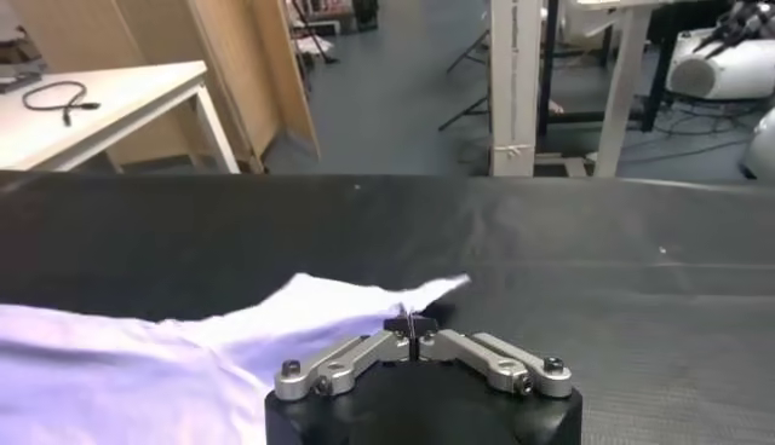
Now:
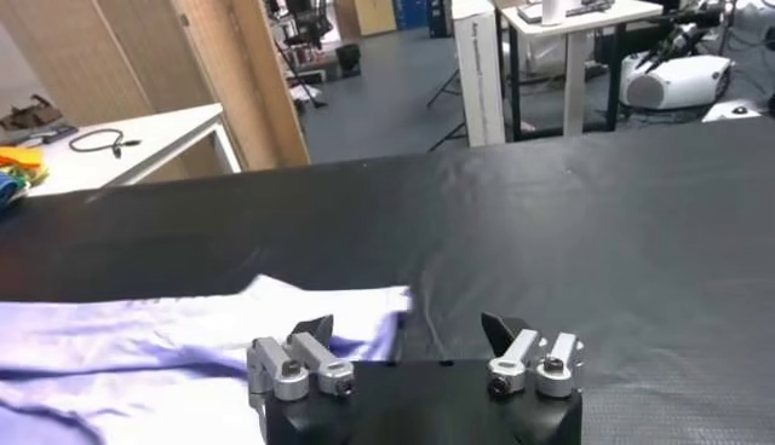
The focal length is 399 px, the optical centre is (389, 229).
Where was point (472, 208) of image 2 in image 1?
[508, 303]
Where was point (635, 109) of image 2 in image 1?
[679, 97]
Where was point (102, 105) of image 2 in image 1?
[86, 46]
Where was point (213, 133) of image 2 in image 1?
[194, 97]
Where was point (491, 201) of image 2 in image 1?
[537, 292]
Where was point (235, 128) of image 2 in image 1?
[231, 83]
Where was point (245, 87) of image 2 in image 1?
[245, 38]
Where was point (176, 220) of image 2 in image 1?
[93, 245]
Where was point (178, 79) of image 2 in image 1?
[169, 23]
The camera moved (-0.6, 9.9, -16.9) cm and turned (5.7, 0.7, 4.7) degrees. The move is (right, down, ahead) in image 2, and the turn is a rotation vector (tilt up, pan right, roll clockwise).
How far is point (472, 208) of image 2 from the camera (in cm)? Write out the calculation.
Match in image 1: (508, 303)
Lens distortion: small
Without the rotation = (508, 303) rotated by (-5.7, -0.7, -4.7) degrees = (513, 334)
Shift in y = 334 - 208 = 126 px
Pixels from centre = 334 - 229 = 105 px
Depth = (focal length · move down - pixels from centre · move ahead) / shift = (399 · 9.9 - 105 · (-16.9)) / 126 = (3950.1 - (-1774.5)) / 126 = 5724.6 / 126 = 45.4 cm
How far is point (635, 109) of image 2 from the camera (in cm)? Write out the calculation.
Match in image 1: (679, 97)
Lens distortion: small
Without the rotation = (679, 97) rotated by (-5.7, -0.7, -4.7) degrees = (653, 119)
Shift in x = 653 - 635 = 18 px
Pixels from centre = 653 - 389 = 264 px
Depth = (focal length · move right - pixels from centre · move ahead) / shift = (399 · (-0.6) - 264 · (-16.9)) / 18 = (-239.4 - (-4461.6)) / 18 = 4222.2 / 18 = 234.6 cm
